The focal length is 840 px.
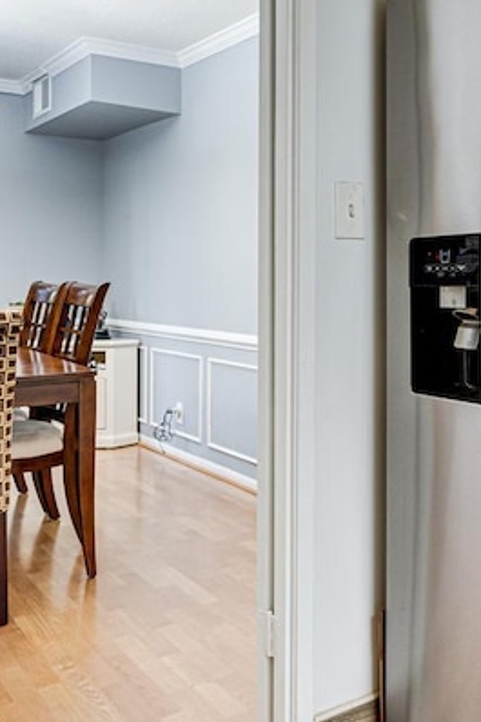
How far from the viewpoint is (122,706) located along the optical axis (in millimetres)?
2393

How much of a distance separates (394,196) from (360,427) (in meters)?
0.52

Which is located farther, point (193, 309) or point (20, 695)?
point (193, 309)

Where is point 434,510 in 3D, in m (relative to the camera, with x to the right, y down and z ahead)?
(0.40, 0.30, 1.71)

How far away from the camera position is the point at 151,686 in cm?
250

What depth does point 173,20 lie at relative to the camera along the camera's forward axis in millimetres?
4528

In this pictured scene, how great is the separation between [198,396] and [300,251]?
346 centimetres

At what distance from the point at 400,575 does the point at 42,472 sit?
2.45 meters

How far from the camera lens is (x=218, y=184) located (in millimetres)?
4850

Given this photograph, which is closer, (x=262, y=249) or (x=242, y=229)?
(x=262, y=249)

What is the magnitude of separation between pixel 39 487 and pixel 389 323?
2.61 m

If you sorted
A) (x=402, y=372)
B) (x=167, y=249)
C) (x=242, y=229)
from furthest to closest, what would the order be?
(x=167, y=249) → (x=242, y=229) → (x=402, y=372)

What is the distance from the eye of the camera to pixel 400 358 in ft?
5.89

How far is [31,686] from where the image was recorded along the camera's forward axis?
254 centimetres

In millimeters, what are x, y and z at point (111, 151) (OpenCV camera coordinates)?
(-932, -1570, 6327)

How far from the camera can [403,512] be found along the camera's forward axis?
180 cm

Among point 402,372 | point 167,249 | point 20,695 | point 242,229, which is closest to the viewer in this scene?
point 402,372

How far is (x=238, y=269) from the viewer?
4.66 m

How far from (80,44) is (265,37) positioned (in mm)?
3515

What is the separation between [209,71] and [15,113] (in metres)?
1.82

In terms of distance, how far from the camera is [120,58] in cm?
504

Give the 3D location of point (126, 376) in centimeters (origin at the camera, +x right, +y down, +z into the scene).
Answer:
(-74, 8, 591)

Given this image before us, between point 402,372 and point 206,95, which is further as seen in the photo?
point 206,95
